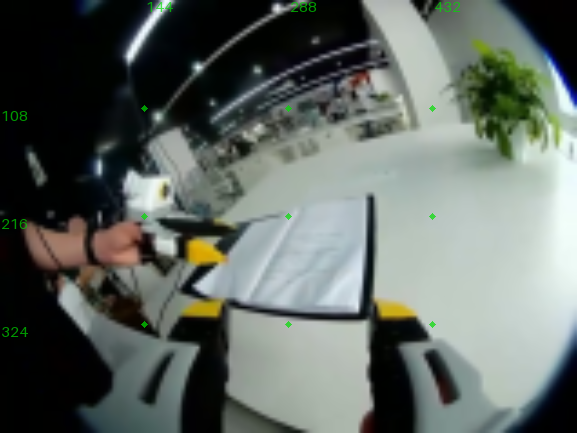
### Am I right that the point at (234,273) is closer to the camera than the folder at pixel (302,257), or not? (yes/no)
no

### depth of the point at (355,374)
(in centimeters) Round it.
~14 centimeters

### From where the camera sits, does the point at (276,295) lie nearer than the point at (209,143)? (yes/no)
yes

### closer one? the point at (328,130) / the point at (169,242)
the point at (169,242)

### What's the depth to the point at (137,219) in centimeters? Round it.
~21 centimeters

